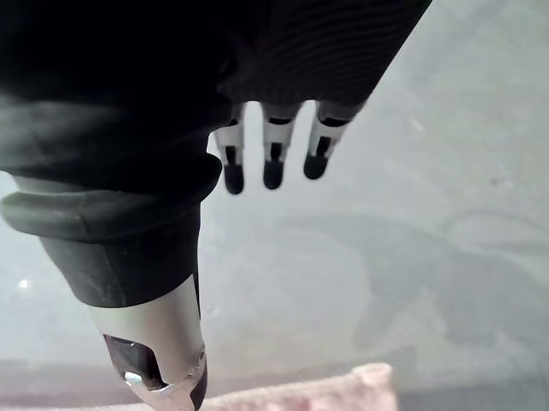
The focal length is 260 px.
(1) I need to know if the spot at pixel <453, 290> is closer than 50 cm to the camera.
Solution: Yes.
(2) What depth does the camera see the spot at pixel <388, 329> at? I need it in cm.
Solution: The camera sees the spot at pixel <388, 329> at a depth of 23.3 cm.
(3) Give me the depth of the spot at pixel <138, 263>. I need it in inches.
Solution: From the lens, the spot at pixel <138, 263> is about 2.5 in away.
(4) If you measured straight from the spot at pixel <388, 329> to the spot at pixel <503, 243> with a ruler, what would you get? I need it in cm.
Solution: The Euclidean distance from the spot at pixel <388, 329> to the spot at pixel <503, 243> measures 17.1 cm.
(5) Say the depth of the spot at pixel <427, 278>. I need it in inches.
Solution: The spot at pixel <427, 278> appears at a camera distance of 9.9 in.
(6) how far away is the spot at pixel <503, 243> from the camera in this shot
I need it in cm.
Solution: The spot at pixel <503, 243> appears at a camera distance of 27.8 cm.
